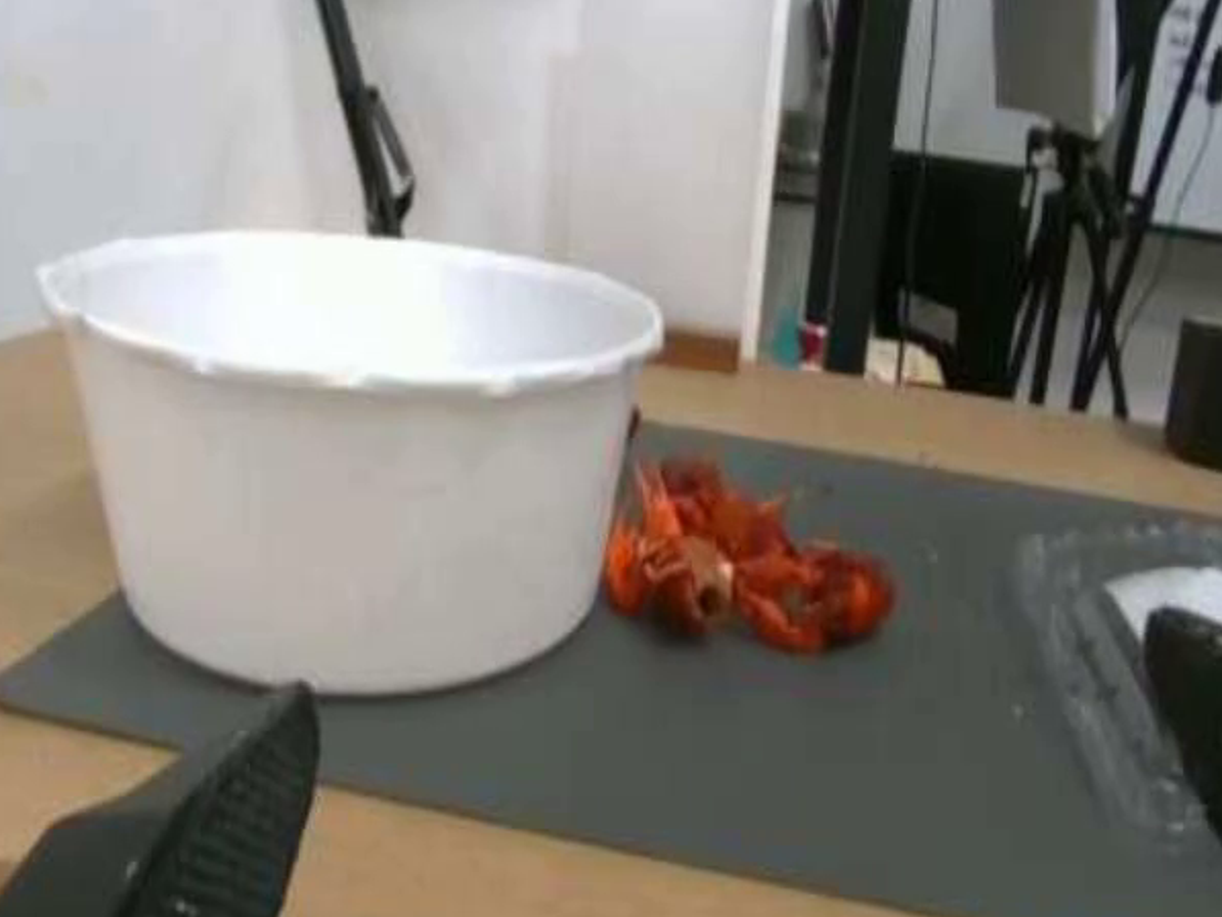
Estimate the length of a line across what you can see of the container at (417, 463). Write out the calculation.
Real span ~ 17.6 cm
Endpoints: (95, 463), (621, 463)
Span in pixels = 621 - 95 = 526 px
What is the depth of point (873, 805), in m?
0.32
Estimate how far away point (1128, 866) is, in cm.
30.0
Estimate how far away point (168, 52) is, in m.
0.83
